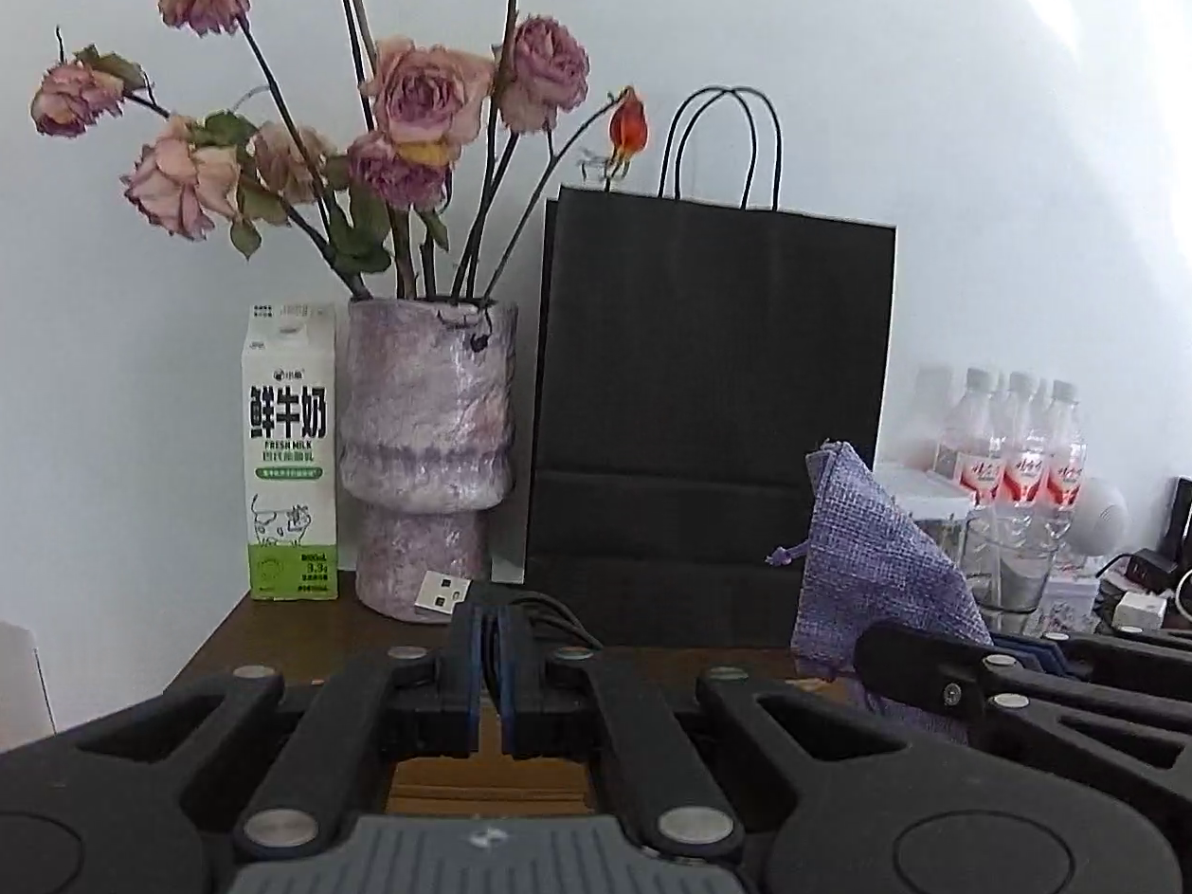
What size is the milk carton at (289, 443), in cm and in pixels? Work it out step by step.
Real size ~ 23.6 cm
Opposite edges: (287, 304), (292, 599)
Size in the image = sqrt((292 - 287)**2 + (599 - 304)**2) = 295 px
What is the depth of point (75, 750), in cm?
6.5
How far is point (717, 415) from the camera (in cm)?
49.0
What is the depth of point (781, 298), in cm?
47.0
